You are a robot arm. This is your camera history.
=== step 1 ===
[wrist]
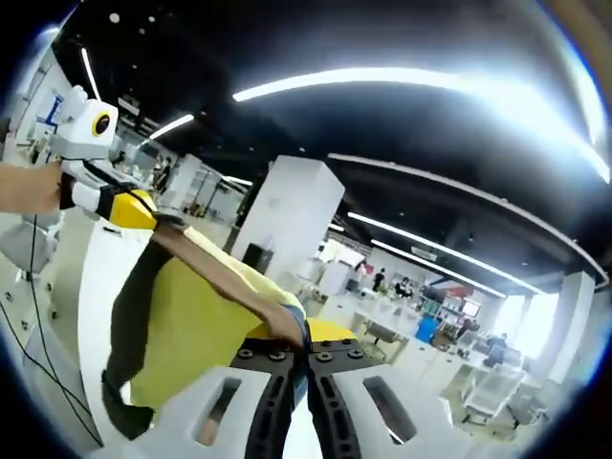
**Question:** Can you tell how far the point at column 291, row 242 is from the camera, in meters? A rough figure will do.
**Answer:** 3.2

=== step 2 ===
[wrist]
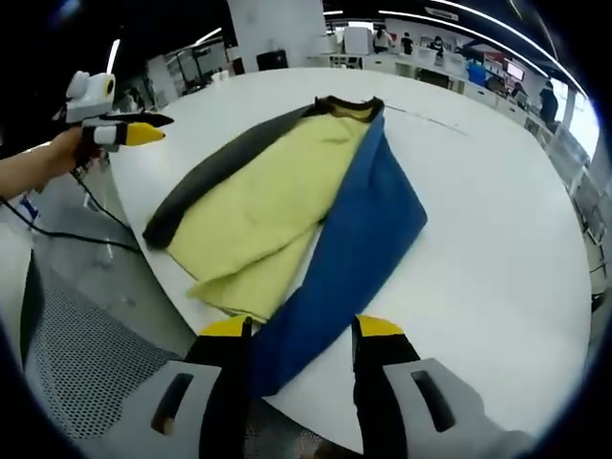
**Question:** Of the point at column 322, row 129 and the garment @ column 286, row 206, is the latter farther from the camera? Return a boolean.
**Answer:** false

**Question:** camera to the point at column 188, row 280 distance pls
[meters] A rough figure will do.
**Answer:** 0.2

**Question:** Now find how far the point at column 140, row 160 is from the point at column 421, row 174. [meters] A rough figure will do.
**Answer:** 0.7

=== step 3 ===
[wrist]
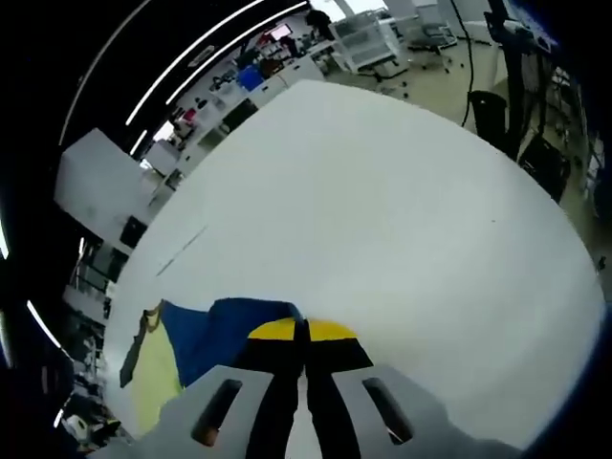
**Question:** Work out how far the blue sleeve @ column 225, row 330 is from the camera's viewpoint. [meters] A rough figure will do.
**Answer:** 0.2

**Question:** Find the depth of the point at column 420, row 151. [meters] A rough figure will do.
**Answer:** 0.2

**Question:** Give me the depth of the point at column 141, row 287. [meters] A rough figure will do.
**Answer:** 0.6

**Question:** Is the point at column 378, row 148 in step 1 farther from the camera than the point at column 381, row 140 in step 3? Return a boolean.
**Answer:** true

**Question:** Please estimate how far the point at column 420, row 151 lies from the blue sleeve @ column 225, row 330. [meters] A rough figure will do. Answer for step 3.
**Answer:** 0.3

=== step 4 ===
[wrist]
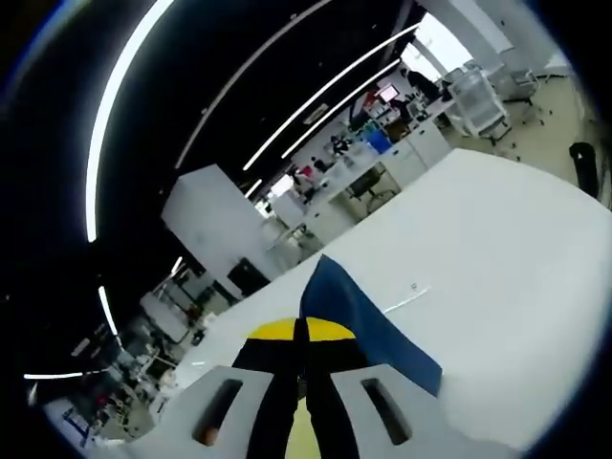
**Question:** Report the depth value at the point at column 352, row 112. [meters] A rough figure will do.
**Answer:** 5.8

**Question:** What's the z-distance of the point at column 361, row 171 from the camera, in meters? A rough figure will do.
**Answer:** 2.2

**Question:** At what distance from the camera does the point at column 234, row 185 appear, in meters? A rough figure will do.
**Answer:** 3.6

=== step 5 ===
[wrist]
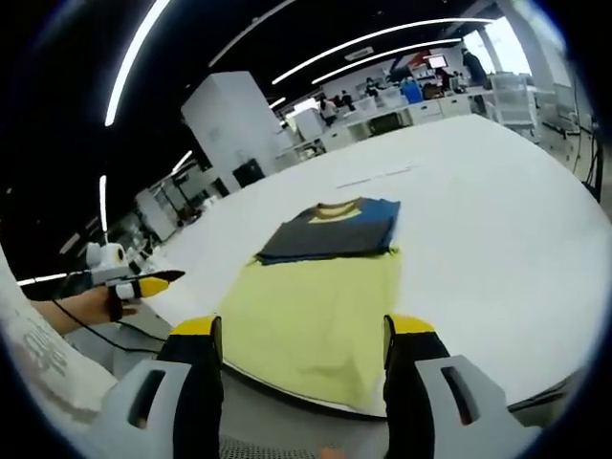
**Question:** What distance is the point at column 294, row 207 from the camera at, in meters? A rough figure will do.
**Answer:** 0.7

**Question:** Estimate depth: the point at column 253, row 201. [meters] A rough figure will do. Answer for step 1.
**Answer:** 3.7

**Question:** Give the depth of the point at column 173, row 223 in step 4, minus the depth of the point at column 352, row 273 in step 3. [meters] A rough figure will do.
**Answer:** 2.9

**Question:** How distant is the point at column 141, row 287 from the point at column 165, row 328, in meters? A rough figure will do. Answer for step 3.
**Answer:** 0.4

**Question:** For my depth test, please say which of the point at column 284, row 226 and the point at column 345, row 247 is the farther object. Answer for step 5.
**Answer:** point at column 284, row 226

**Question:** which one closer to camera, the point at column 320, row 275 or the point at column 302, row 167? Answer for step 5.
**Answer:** point at column 320, row 275

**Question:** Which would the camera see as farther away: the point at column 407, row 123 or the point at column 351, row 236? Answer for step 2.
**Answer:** point at column 407, row 123

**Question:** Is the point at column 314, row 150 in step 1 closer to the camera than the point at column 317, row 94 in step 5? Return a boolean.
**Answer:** true

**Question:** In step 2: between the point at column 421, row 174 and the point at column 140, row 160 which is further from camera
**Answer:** point at column 140, row 160

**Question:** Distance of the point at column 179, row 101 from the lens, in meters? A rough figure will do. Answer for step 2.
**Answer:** 1.1

